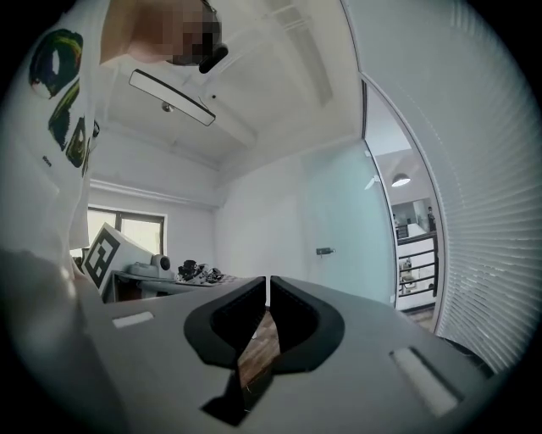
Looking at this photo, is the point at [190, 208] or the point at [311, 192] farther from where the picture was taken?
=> The point at [190, 208].
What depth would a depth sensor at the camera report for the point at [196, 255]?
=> 230 centimetres.
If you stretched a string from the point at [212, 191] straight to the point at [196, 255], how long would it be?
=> 143 centimetres.
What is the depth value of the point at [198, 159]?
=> 253 centimetres.
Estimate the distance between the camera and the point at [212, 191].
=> 270 centimetres.
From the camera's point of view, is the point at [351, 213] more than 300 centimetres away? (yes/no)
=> No.
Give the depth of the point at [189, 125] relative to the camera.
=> 195 centimetres.
